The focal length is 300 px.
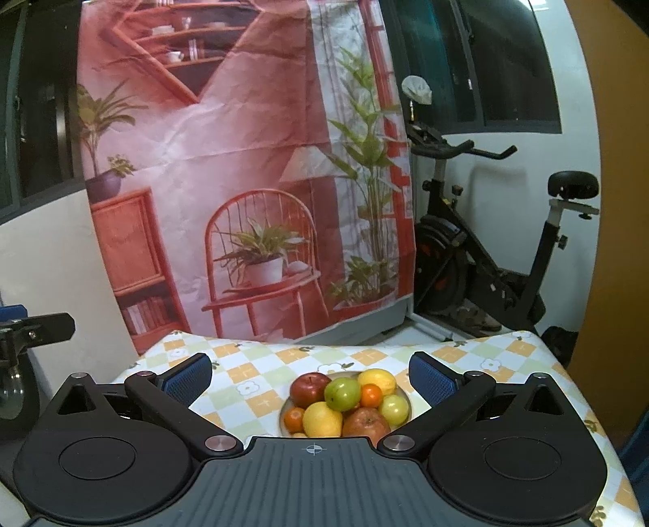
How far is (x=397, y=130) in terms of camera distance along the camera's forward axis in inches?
45.45

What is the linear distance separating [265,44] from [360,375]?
1.077m

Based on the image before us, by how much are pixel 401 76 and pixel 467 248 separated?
117.8 centimetres

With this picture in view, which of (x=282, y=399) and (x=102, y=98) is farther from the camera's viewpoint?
(x=102, y=98)

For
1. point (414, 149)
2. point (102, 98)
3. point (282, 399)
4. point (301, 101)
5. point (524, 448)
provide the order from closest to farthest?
point (524, 448)
point (282, 399)
point (102, 98)
point (301, 101)
point (414, 149)

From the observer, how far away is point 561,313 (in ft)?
3.415

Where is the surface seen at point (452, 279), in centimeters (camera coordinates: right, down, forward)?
(65.8, -2.2, 132.3)

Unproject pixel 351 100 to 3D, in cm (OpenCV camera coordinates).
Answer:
(15.3, -72.3, 103.2)

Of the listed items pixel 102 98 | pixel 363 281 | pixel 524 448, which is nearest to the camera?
pixel 524 448

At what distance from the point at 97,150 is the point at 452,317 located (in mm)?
1649

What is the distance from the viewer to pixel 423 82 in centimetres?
140.5

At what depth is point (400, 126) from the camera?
115.4 cm

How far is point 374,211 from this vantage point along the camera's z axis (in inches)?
48.21

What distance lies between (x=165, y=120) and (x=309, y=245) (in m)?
0.683

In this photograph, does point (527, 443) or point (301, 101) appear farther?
point (301, 101)

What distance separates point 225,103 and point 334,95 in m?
0.421

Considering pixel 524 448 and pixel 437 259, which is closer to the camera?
pixel 524 448

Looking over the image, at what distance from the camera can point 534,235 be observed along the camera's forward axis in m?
1.094

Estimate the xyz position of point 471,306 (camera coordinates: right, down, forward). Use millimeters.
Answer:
(808, 112, 1388)

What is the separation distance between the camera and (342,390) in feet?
1.243

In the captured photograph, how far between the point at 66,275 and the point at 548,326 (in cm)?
218.3

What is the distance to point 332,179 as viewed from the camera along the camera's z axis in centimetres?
109.6

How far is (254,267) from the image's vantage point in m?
1.048
